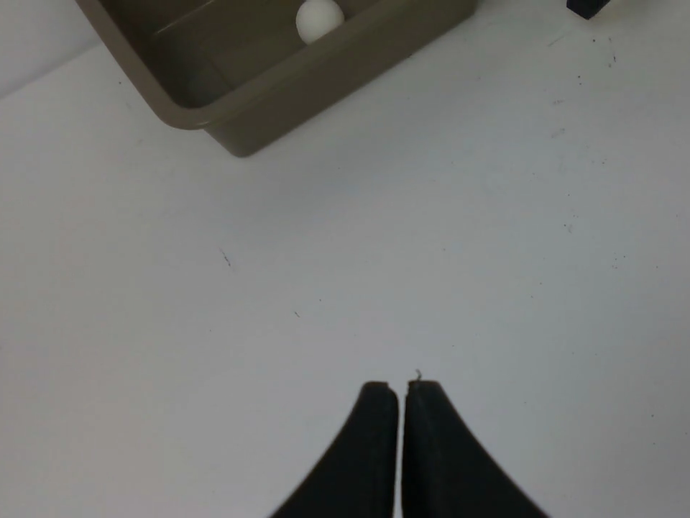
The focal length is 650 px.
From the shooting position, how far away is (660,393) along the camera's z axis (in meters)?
0.391

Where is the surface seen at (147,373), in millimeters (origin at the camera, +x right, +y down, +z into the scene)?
(-132, 77, 446)

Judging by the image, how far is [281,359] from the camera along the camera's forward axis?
1.432 feet

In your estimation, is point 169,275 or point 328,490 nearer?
point 328,490

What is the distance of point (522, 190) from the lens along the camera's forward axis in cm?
46.7

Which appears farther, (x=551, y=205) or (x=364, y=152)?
(x=364, y=152)

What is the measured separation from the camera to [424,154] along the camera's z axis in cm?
49.3

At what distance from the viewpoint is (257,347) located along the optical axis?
1.454 feet

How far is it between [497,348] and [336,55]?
9.01 inches

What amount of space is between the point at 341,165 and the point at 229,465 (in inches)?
9.05

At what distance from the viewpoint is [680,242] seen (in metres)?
0.432

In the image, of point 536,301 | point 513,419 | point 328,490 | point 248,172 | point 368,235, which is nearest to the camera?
point 328,490

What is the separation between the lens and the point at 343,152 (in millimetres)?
504

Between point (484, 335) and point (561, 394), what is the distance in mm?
61

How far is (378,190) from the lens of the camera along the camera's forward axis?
0.484m

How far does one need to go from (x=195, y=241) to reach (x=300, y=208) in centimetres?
8.1

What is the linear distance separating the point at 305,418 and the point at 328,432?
1.8cm

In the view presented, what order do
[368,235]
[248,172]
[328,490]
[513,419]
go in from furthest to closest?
[248,172]
[368,235]
[513,419]
[328,490]

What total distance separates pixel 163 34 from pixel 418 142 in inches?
9.95

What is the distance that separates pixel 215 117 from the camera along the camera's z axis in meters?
0.421

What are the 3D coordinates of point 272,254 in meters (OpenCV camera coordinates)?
(-0.052, -0.003, 0.473)

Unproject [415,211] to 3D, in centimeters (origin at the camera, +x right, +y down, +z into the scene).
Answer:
(5.1, -3.4, 47.2)
